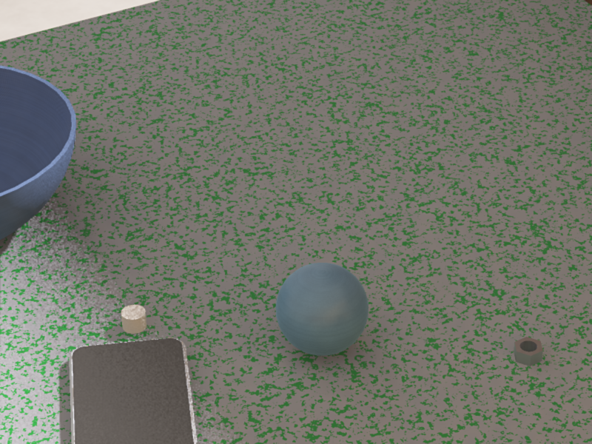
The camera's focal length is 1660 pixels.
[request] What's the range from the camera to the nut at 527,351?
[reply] The camera is 101.0 cm from the nut at 527,351.
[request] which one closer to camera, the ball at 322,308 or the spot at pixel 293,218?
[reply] The ball at 322,308 sits closer.
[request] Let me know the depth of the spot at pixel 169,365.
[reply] Maybe 100.5 cm.
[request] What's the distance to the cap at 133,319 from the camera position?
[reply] Around 103.8 cm.
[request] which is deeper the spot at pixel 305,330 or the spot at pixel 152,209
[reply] The spot at pixel 152,209 is farther.
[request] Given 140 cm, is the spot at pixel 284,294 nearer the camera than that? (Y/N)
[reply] Y
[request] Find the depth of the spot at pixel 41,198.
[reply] 108.7 cm.
